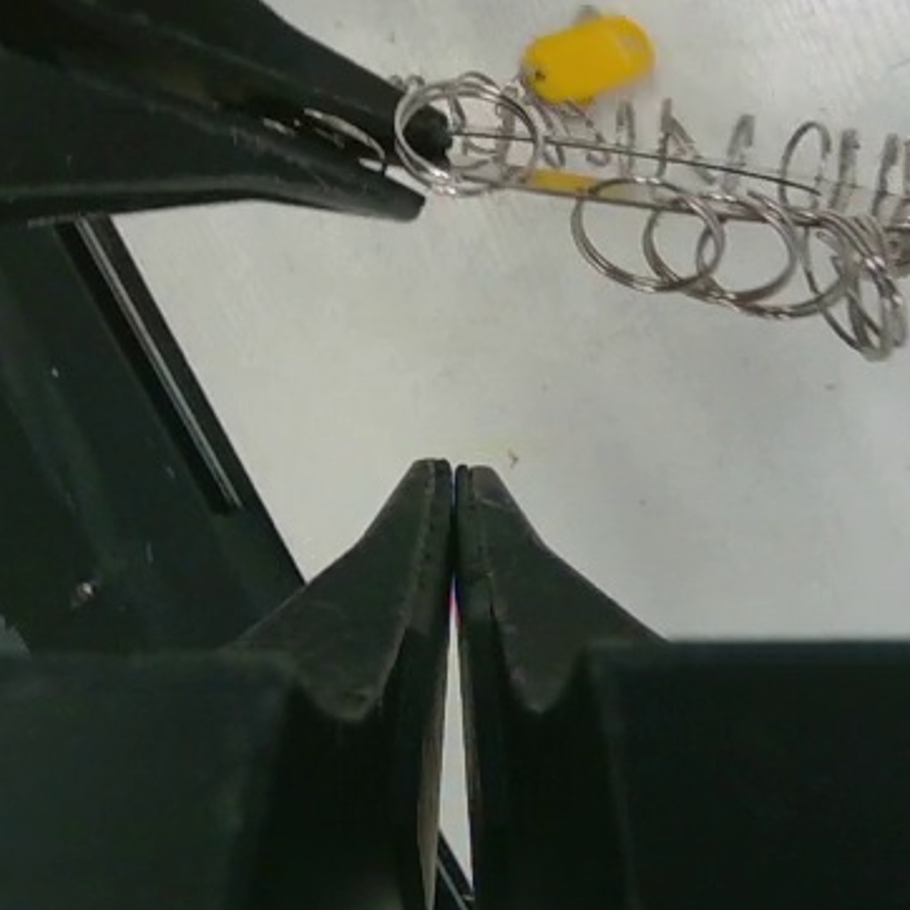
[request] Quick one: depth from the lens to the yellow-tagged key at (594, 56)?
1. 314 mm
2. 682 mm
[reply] 1.
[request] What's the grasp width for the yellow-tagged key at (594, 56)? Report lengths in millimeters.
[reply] 22 mm
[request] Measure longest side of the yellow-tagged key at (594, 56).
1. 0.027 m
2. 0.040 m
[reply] 2.
